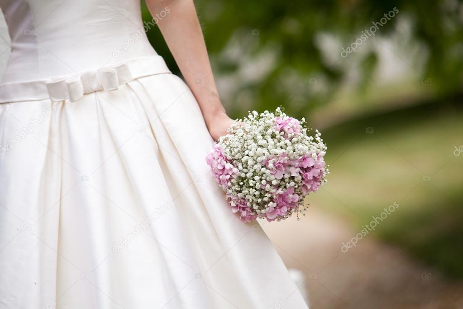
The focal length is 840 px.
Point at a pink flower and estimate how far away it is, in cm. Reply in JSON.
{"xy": [220, 166], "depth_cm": 161.9}
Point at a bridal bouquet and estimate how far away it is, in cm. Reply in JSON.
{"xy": [268, 166], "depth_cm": 161.4}
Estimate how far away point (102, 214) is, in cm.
158.6
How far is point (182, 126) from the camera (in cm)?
167.6
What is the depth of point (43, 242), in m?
1.588
